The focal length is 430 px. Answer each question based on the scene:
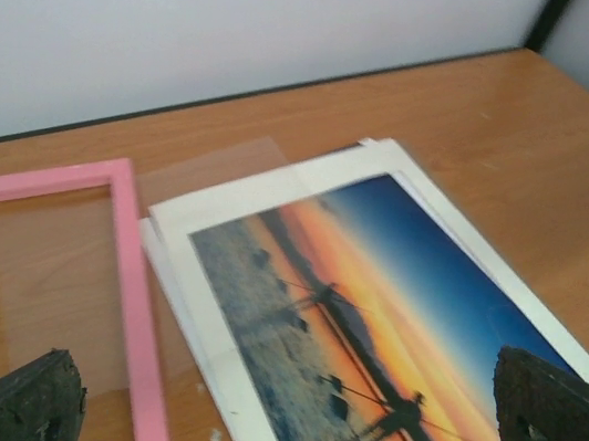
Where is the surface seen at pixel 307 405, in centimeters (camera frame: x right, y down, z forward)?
(1.0, 14.3, 33.5)

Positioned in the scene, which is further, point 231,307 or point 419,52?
point 419,52

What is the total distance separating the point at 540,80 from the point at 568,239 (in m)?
0.329

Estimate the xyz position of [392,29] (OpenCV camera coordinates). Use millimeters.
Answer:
(143, -281, 636)

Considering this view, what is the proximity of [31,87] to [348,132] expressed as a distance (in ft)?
1.223

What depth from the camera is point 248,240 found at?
425mm

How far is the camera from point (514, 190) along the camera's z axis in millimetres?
518

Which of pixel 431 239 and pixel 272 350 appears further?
pixel 431 239

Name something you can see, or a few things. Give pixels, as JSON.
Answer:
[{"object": "clear pane", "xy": [218, 169]}]

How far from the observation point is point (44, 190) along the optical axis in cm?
42.9

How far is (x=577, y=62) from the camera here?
2.384 feet

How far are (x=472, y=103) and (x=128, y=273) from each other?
51.8 centimetres

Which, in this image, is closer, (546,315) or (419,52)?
(546,315)

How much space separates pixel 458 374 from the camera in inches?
14.31

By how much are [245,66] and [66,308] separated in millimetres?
376

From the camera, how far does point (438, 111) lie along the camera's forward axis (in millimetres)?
602

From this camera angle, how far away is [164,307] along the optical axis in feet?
1.221

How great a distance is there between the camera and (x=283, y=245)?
1.397ft
